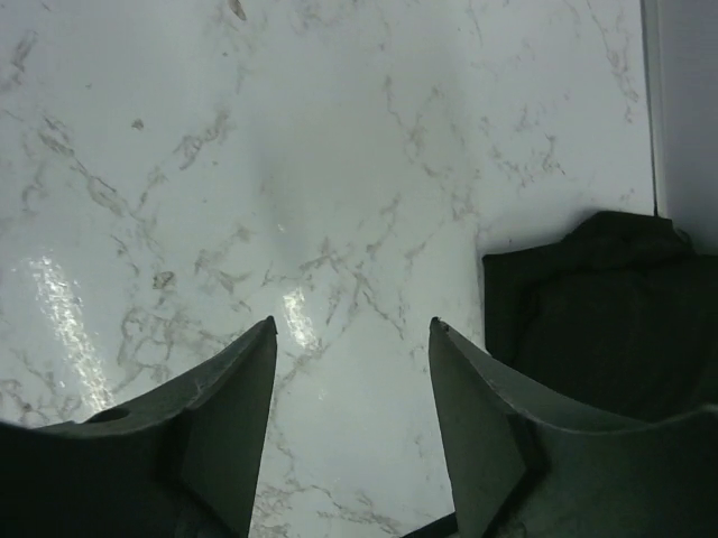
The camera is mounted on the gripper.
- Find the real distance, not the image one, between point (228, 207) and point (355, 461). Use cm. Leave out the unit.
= 18.6
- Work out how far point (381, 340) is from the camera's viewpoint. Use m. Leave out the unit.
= 0.287
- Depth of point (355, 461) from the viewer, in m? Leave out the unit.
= 0.295
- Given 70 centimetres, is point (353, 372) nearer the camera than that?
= yes
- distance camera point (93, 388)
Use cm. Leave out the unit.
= 23.8
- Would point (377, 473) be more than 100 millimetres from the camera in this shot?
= yes
